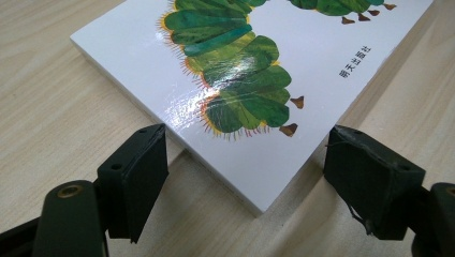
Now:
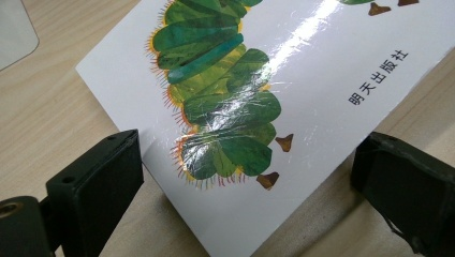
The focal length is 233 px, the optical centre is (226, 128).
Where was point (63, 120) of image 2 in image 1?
[28, 115]
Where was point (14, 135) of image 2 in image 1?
out of view
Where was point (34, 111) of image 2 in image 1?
out of view
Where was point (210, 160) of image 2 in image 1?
moved
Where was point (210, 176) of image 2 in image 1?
moved
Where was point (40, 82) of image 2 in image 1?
out of view
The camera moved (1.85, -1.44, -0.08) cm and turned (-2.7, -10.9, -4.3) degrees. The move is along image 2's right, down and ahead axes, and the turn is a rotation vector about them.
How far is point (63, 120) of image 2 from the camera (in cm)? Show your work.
Match in image 1: (28, 115)
Lens distortion: small
With the camera's turn undone = (28, 115) rotated by (2.7, 10.9, 4.3) degrees = (95, 95)
Shift in x = 95 - 63 = 32 px
Pixels from centre = 95 - 226 = -131 px
Depth = (focal length * move right - pixels from centre * move ahead) / shift = (233 * 1.85 - (-131) * (-0.08)) / 32 = (431.05 - 10.48) / 32 = 420.57 / 32 = 13.1 cm
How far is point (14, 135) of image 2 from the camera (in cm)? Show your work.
Match in image 1: out of view, so can't triangulate
Estimated depth: about 13.4 cm
